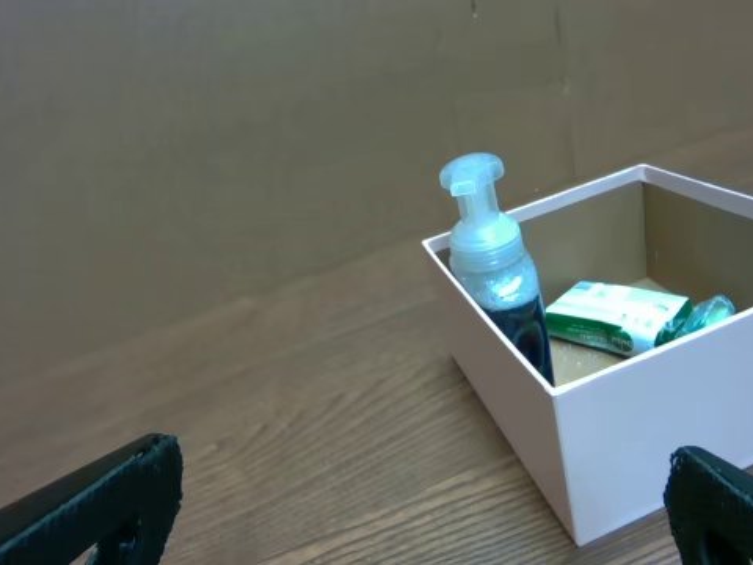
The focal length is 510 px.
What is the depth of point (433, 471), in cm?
31.4
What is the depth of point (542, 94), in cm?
60.5
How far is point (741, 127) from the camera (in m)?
0.685
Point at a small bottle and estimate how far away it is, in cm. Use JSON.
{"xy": [491, 264], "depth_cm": 28.1}
